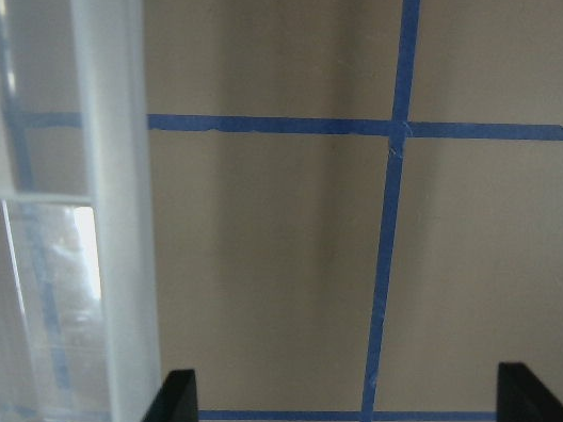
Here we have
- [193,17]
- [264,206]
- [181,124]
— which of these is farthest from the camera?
[264,206]

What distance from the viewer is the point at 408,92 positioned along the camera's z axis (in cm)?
29.8

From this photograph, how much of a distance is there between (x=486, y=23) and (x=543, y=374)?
0.28 metres

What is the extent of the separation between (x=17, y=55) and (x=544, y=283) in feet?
1.24

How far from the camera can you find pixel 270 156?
1.039 feet

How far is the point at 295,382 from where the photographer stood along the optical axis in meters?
0.39

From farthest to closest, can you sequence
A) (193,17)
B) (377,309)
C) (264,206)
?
(377,309)
(264,206)
(193,17)

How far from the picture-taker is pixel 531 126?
305 millimetres

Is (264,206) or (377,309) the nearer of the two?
(264,206)

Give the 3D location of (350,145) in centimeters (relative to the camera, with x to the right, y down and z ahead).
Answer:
(4.4, -4.2, 31.3)

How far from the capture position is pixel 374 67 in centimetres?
29.3

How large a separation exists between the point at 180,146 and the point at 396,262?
16.6cm

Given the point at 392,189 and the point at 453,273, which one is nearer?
the point at 392,189

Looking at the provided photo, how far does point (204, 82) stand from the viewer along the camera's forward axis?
0.980ft

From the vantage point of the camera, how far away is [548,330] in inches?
14.51

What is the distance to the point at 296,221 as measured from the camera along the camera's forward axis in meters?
0.34

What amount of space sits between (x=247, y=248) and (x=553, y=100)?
21.9 centimetres

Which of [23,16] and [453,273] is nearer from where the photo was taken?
[23,16]

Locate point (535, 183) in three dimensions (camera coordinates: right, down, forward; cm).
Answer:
(16.9, -1.8, 32.1)

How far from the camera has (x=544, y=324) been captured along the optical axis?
366 millimetres

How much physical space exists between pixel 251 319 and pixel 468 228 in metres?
0.17

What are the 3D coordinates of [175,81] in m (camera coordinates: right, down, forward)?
(-0.063, -0.078, 0.299)

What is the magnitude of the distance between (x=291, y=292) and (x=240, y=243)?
0.05 m
